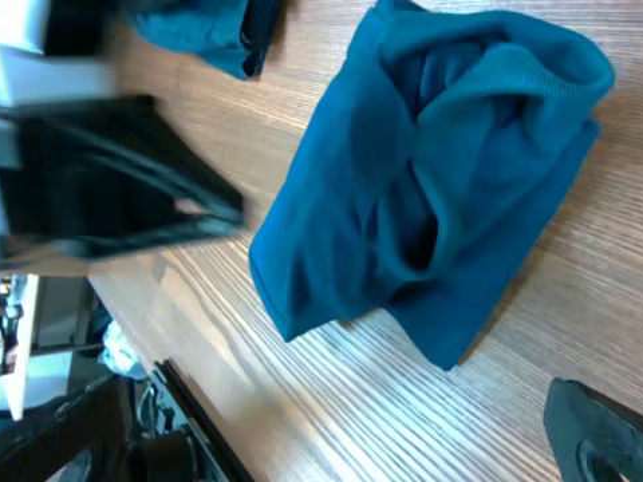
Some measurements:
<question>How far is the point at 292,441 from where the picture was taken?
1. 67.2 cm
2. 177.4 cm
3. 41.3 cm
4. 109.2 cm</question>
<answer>3.</answer>
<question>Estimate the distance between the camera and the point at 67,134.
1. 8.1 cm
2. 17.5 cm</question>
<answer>2.</answer>
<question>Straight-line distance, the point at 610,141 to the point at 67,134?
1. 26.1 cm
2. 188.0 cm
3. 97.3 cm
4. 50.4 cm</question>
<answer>1.</answer>
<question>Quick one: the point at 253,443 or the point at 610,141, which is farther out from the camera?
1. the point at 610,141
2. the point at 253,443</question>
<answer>2.</answer>
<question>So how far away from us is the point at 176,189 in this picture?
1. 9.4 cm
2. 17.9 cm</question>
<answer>2.</answer>
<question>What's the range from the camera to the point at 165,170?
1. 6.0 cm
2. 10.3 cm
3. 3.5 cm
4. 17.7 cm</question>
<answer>4.</answer>
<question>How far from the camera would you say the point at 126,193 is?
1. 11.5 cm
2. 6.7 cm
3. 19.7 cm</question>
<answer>3.</answer>
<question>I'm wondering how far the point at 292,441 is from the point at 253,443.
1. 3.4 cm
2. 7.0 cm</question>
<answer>2.</answer>
